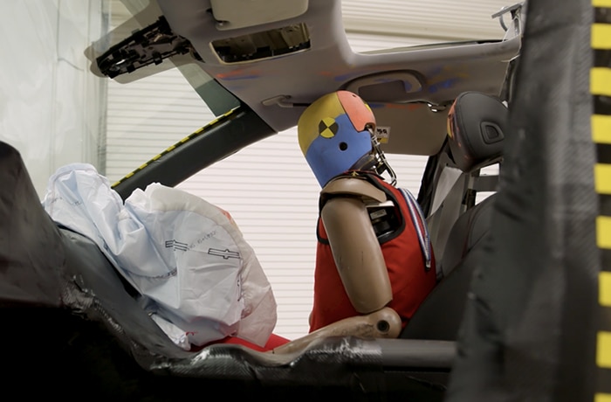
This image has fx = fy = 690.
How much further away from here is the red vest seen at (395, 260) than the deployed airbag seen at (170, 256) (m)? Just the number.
0.26
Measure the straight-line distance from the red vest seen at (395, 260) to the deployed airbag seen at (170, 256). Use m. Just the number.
0.59
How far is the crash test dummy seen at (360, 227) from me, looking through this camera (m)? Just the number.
1.68
